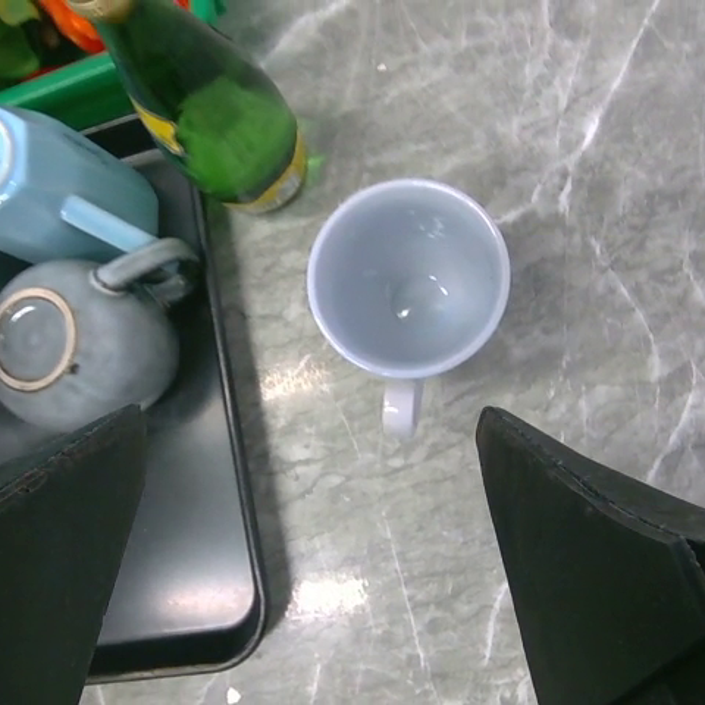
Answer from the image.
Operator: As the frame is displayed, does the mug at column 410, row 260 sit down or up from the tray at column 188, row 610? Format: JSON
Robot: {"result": "up"}
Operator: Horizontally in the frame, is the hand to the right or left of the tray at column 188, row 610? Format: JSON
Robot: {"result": "right"}
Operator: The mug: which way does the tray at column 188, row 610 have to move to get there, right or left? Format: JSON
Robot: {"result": "right"}
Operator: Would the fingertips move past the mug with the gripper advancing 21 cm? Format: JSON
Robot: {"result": true}
